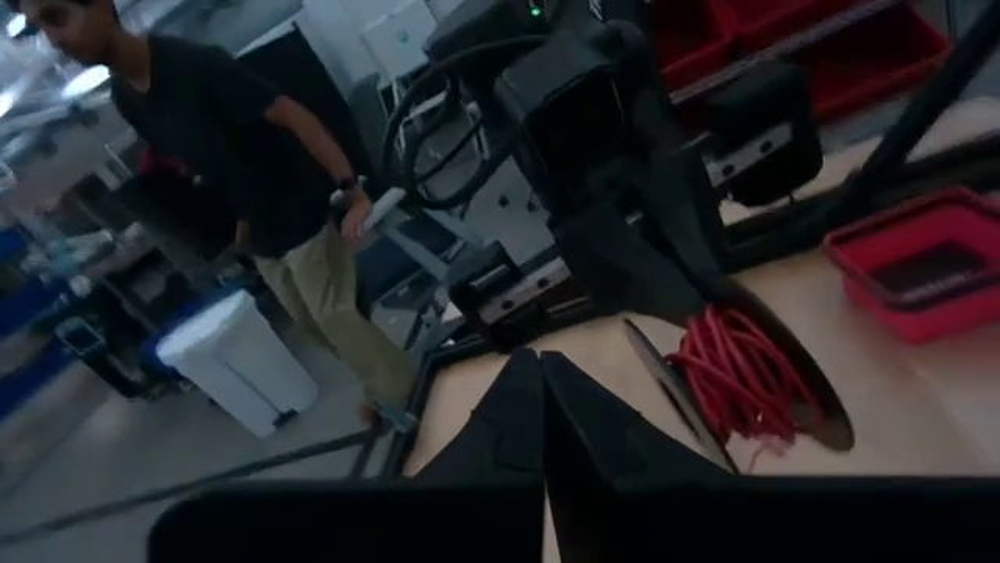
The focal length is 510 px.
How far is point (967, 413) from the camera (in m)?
0.329
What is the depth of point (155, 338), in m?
2.813
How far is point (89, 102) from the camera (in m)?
4.177
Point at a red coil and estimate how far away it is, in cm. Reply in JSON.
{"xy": [747, 388], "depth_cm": 14.6}
